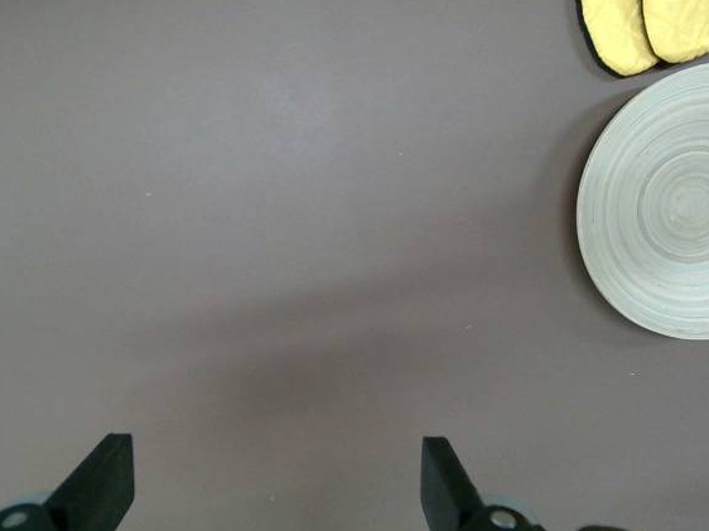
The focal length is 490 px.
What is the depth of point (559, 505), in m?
0.603
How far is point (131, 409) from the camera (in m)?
0.567
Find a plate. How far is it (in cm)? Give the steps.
Location: (644, 189)
Opposite edges: (643, 91), (643, 326)
Apparent span = 326 - 91 = 235 px
Physical span ~ 25.8 cm
Distance from the camera = focal length * physical span / apparent span = 490 * 25.8 / 235 = 53.8 cm
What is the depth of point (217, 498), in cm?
58.6
